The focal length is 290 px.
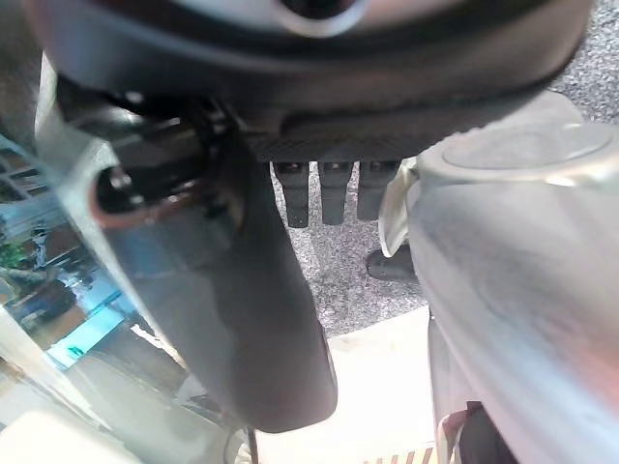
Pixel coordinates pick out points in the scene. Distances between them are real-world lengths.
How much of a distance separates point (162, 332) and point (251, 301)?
0.83 inches

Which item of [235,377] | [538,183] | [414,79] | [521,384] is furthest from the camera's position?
[538,183]

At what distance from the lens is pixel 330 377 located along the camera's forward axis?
0.304ft

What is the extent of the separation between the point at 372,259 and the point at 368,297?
0.330ft

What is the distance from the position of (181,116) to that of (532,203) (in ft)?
0.528

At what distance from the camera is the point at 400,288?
59.0 centimetres

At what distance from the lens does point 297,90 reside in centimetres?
4.8

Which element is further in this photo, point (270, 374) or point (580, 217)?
point (580, 217)

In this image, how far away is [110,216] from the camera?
0.051 meters

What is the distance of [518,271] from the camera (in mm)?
123

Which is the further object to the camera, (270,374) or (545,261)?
(545,261)

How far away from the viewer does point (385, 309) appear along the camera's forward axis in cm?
63.0

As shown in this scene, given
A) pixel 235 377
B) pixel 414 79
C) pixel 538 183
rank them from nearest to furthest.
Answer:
pixel 414 79
pixel 235 377
pixel 538 183

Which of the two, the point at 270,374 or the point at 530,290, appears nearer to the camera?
the point at 270,374

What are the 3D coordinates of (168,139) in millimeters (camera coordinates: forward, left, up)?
(50, 24, 18)

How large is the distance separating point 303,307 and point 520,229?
0.117m

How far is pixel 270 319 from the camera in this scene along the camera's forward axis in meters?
0.066

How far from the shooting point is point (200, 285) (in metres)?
0.058

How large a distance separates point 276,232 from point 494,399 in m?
0.117

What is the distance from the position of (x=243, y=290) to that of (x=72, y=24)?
48 mm

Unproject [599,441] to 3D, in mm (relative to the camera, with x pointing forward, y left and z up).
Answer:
(91, -95, -65)

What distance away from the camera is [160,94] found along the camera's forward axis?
0.158 feet

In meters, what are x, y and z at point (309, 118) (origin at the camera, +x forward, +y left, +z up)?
(0.055, 0.000, 0.023)
